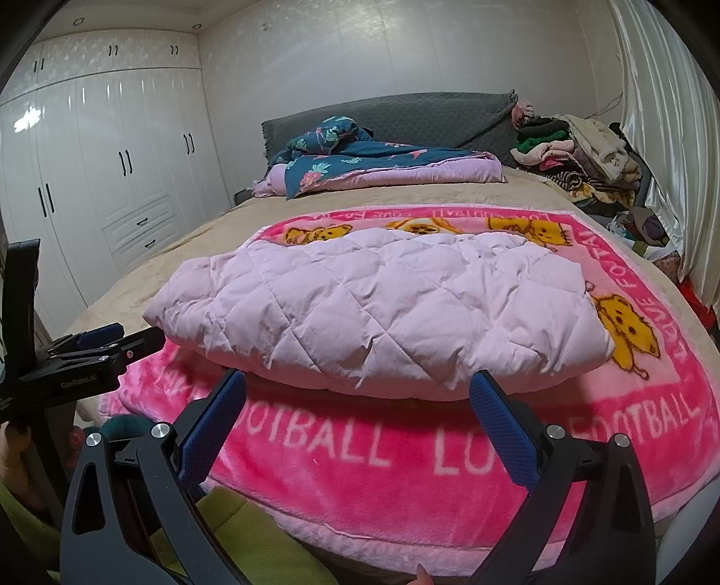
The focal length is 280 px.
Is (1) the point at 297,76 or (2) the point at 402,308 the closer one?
(2) the point at 402,308

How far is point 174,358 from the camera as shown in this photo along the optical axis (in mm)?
376

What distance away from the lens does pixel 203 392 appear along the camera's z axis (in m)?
0.322

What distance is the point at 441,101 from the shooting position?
1.722 meters

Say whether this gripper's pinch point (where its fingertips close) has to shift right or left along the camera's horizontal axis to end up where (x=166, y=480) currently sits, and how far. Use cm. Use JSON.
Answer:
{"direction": "left", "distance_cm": 5.2}

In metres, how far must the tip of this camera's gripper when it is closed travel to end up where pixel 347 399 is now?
0.181

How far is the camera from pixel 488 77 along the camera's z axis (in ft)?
5.132

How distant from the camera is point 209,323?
297 mm

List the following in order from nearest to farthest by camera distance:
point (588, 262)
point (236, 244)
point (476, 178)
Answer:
1. point (588, 262)
2. point (236, 244)
3. point (476, 178)

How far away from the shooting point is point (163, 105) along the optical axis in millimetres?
1652

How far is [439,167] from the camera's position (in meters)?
1.295

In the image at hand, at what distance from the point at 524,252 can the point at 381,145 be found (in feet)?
4.982

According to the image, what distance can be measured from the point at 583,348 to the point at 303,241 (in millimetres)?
711

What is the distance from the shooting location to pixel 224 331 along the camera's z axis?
0.945ft

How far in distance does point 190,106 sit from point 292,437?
3197 millimetres

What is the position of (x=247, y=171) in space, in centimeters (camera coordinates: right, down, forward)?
(-117.9, -131.9, 255.6)

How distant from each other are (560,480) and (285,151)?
2.067 meters

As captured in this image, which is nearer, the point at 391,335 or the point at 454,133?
the point at 391,335

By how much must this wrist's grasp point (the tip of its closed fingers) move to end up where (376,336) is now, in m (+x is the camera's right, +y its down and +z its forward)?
(0.015, 0.001, 0.117)

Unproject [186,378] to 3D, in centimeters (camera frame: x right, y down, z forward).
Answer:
(-25.4, 12.2, 33.9)

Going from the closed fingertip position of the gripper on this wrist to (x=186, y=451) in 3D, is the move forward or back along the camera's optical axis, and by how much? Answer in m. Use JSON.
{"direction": "back", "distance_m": 0.065}

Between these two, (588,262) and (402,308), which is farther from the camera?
(588,262)

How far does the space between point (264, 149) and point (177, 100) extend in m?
1.164

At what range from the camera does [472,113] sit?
166.5 centimetres

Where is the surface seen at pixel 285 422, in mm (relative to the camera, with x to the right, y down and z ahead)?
(-81, 140, 275)

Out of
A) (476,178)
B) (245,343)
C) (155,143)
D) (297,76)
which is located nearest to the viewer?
(245,343)

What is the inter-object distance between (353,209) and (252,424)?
31.56 inches
